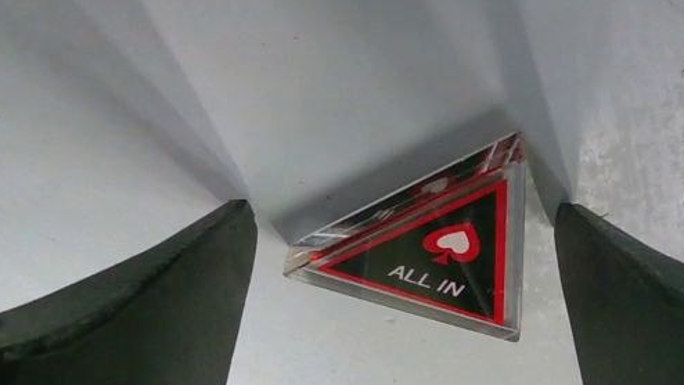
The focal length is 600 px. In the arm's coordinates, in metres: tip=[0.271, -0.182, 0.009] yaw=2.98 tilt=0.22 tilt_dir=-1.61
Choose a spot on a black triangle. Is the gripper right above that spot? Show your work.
Black triangle: at (389, 263)
Spot straight below the gripper: (398, 214)
Error right in the picture ≈ -0.003 m
Error up in the picture ≈ -0.014 m
Picture right, in the arm's axes = (cos(yaw), sin(yaw)) = (cos(2.98), sin(2.98)) = (-0.987, 0.161)
Picture up, in the arm's axes = (-sin(yaw), cos(yaw)) = (-0.161, -0.987)
Move = error right · picture right + error up · picture up = -0.003 · (-0.987, 0.161) + (-0.014) · (-0.161, -0.987) = (0.005, 0.013) m
New position = tip + move = (0.271, -0.182) + (0.005, 0.013) = (0.276, -0.169) m
Length of the move = √(0.005² + 0.013²) = 0.014 m
Lined up (within 0.02 m)? 0.014 < 0.02, so yes
